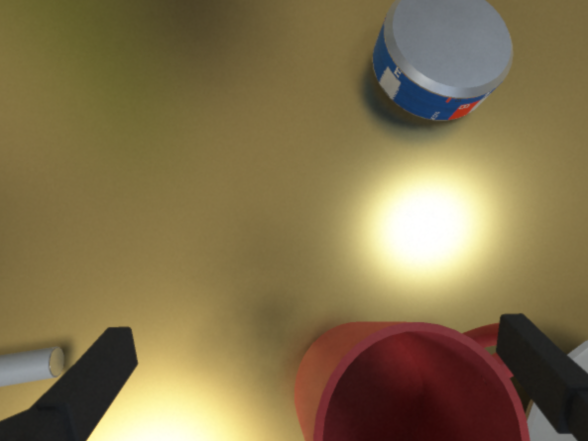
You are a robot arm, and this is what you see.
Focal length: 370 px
1. Of the can at (441, 52) and pixel (322, 22), is the latter farther from the camera? (yes/no)
yes
2. Camera-to-pixel (187, 56) range, in inches?
~9.7 in
3. Say the depth of the mug at (409, 392). Answer in inches.
~7.8 in
4. What's the distance from my viewpoint to pixel (393, 60), in inches?
~8.7 in
5. How far into the scene is pixel (254, 227), counting from the camera, in inches?
~8.6 in
6. For the log: distance between the can at (441, 52) and pixel (254, 227), in inches?
~6.1 in
7. Estimate the true distance between pixel (322, 22) and the mug at (409, 392). Answer in inches.
~9.7 in
